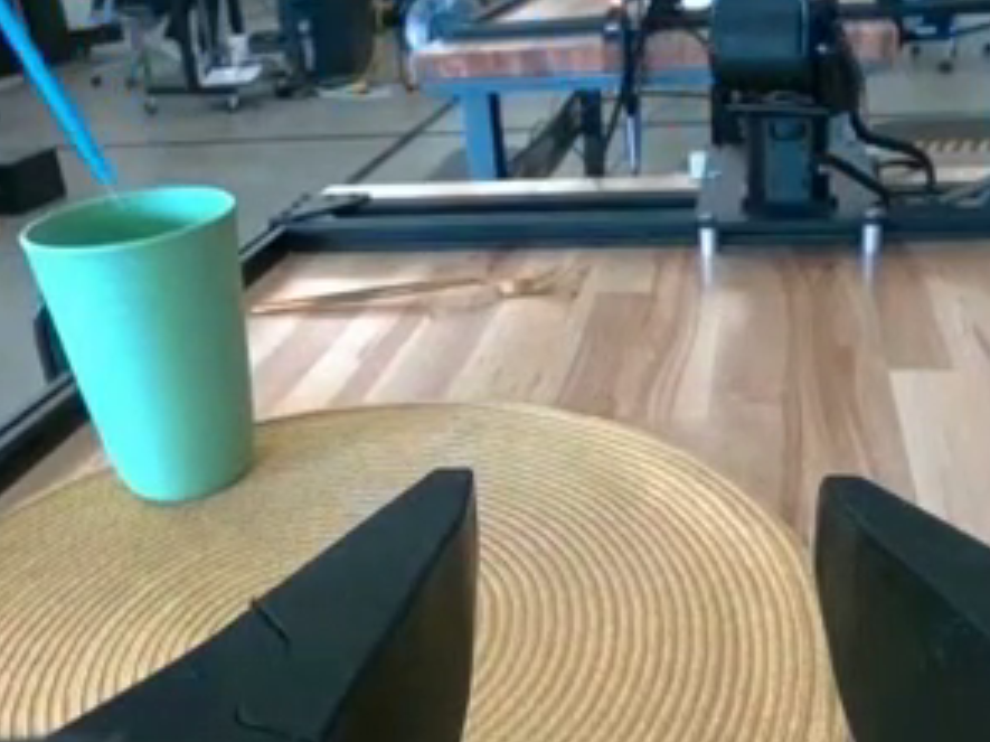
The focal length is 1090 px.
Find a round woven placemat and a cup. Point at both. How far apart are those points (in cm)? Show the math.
Round woven placemat: at (652, 736), depth ≈ 32.4 cm
Cup: at (132, 253), depth ≈ 41.6 cm
Difference across the image ≈ 24.5 cm
Depth difference = 41.6 − 32.4 = 9.2 cm
Total distance = √(difference across the image² + depth difference²) = √(24.5² + 9.2²) = 26.2 cm
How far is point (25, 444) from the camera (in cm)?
52.0
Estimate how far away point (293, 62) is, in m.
5.032
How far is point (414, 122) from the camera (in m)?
4.341
